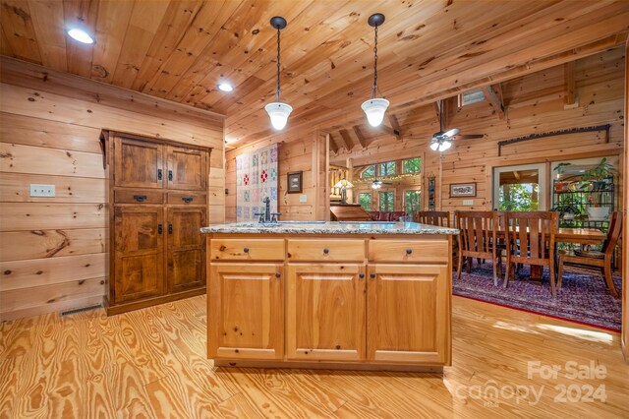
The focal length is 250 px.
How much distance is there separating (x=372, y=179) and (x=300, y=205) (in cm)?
664

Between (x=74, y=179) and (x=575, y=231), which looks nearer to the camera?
(x=74, y=179)

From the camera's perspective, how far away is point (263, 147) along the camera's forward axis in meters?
4.91

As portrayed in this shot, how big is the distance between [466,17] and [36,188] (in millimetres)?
4022

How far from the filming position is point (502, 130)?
5270 millimetres

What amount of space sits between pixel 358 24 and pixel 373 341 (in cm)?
225

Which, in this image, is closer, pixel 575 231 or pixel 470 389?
pixel 470 389

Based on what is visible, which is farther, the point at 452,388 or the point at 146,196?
the point at 146,196

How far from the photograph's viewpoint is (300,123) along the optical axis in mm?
4098

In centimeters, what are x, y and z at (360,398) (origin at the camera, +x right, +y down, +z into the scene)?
(25, 105, 139)

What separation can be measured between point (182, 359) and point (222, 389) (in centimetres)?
47

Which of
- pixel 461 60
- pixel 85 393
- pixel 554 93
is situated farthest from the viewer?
pixel 554 93

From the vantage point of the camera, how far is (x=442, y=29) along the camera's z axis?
78.1 inches

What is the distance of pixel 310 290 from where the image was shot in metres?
1.56

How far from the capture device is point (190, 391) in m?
1.45

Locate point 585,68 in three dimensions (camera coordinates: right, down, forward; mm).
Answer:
(4706, -2451, 4387)

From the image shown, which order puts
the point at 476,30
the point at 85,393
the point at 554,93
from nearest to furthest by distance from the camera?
the point at 85,393, the point at 476,30, the point at 554,93

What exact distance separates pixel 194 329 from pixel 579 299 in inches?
156

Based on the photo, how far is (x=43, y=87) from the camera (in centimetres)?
248

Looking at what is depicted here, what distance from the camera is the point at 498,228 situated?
358 centimetres

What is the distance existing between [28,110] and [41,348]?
2169 mm

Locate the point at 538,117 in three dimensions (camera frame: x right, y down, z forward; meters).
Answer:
(4.32, -1.77, 4.88)

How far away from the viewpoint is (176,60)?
2369 mm
